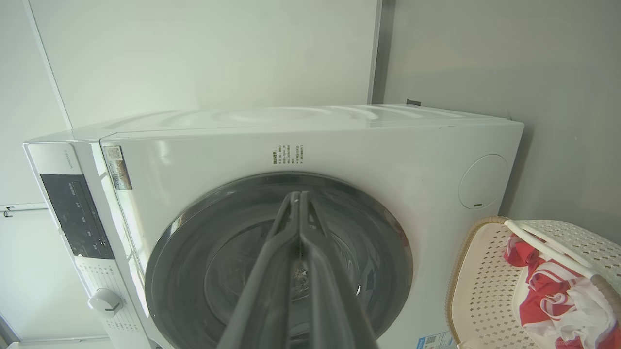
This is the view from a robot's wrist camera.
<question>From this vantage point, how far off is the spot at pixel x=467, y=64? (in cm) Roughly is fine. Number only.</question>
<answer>58</answer>
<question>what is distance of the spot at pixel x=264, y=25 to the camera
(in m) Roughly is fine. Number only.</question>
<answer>0.83</answer>
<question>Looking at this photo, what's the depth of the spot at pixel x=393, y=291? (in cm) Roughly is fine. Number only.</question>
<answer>49</answer>
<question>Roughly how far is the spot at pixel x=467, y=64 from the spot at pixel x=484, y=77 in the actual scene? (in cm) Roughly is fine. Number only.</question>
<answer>7</answer>
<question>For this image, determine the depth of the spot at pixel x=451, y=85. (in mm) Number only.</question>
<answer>642</answer>
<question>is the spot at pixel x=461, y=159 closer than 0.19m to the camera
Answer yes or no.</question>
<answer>No</answer>
